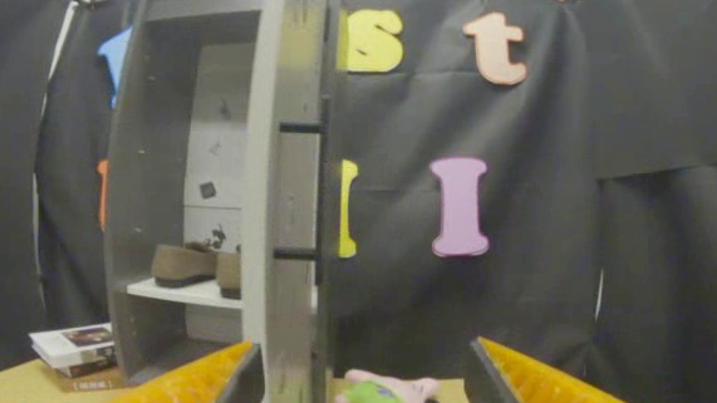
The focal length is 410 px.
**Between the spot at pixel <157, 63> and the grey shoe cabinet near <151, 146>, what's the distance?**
0.199 m

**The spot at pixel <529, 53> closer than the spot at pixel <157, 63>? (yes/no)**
no

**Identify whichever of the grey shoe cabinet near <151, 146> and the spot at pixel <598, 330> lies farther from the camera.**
the spot at pixel <598, 330>

